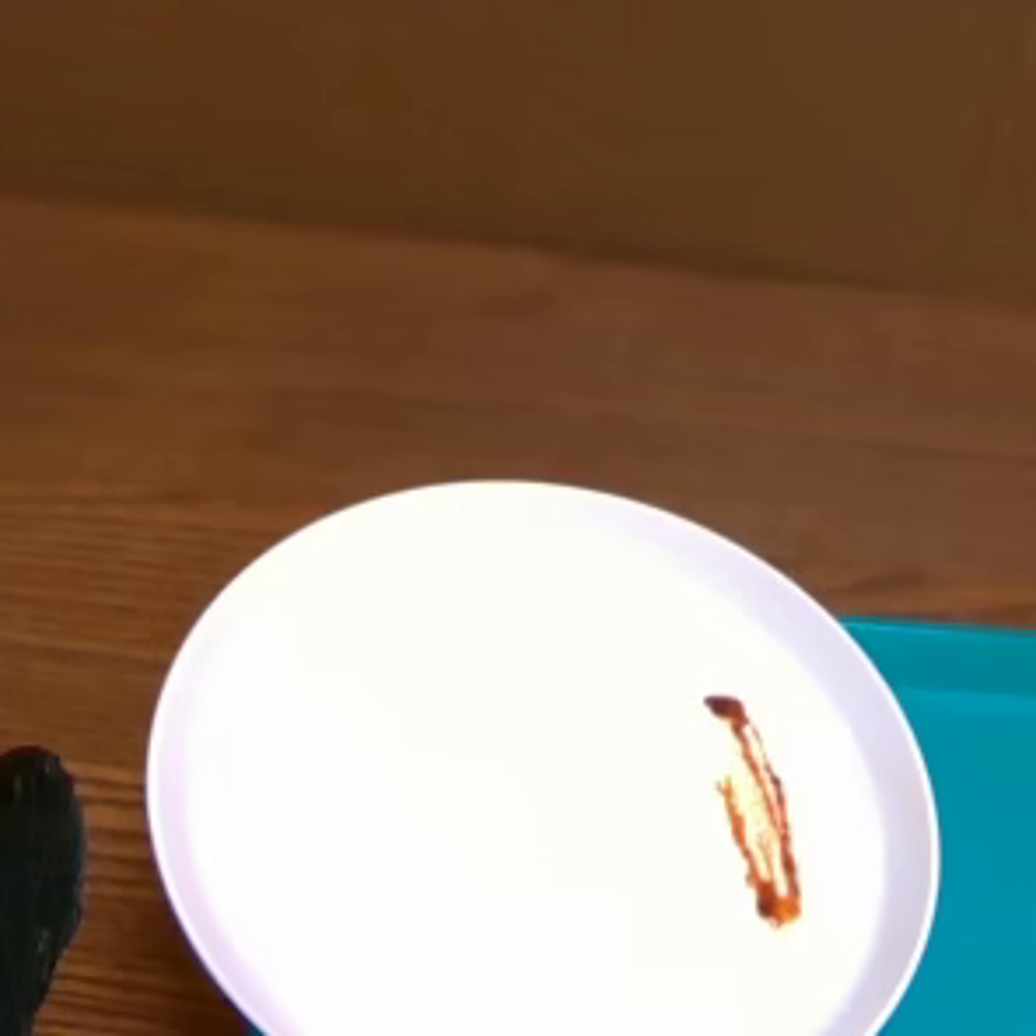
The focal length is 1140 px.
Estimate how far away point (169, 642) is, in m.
0.338
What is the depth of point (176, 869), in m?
0.225
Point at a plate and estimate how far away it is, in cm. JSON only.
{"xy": [512, 705], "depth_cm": 31.3}
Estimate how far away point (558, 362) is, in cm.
51.1
